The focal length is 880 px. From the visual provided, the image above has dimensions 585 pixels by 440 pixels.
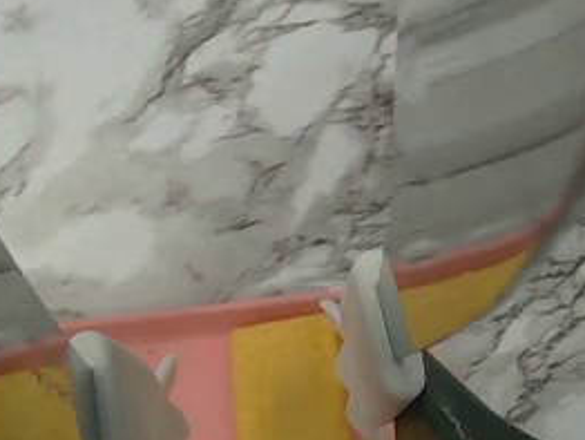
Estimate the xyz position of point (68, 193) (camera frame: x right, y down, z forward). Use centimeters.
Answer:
(-8.5, -1.0, 33.3)

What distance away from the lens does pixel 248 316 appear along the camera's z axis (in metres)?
0.289

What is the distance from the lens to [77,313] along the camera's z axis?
1.009ft

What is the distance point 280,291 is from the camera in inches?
11.81

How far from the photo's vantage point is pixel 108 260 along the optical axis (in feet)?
1.037

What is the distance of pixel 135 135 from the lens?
34.1 centimetres

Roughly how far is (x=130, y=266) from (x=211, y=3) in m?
0.122

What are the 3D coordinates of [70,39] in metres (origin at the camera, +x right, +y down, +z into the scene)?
(-0.093, -0.076, 0.370)

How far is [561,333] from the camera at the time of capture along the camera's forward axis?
0.277m

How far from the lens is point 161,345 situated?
0.294 metres

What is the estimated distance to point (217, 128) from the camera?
0.337 meters

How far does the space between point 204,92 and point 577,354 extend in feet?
0.559

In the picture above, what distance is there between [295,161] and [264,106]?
0.095 feet

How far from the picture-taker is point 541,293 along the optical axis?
28.4 cm

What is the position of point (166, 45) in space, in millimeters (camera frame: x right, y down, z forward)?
(-51, -71, 360)

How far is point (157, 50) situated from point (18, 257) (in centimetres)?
10.2
